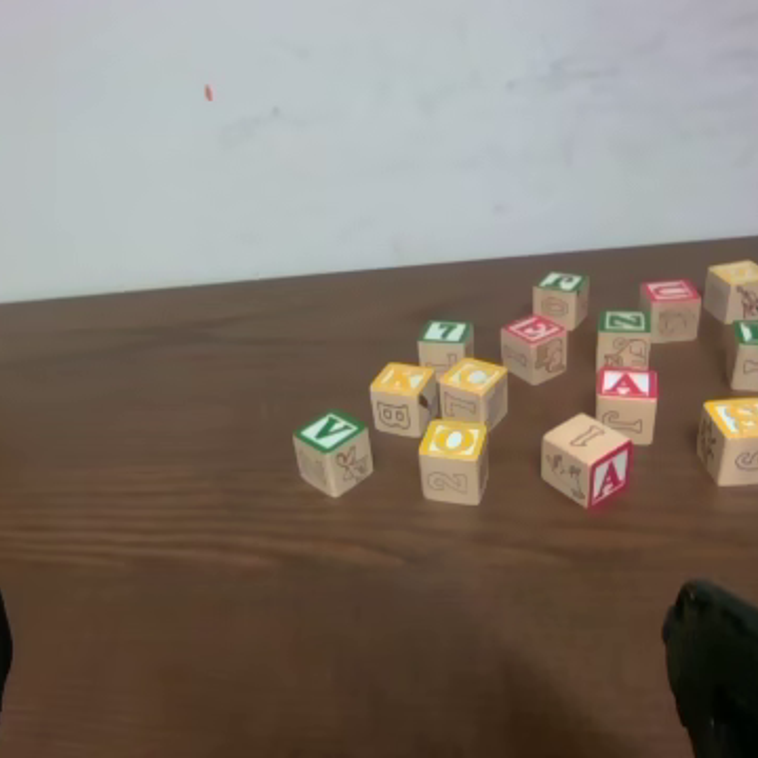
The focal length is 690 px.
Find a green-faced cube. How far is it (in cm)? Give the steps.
Location: (333, 451)
Edges: (314, 419), (353, 484)
Size in the image = sqrt((353 - 314)^2 + (484 - 419)^2) = 76 px
Physical size ≈ 4.1 cm
Depth = focal length * physical size / size in the image = 690 * 4.1 / 76 = 37.2 cm
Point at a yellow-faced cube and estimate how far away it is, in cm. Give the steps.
Location: (455, 470)
Edges: (453, 422), (453, 502)
Size in the image = 502 - 422 = 80 px
Physical size ≈ 4.0 cm
Depth = focal length * physical size / size in the image = 690 * 4.0 / 80 = 34.5 cm
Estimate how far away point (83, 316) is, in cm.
63.2
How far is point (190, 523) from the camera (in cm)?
36.6
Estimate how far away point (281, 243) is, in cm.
62.6
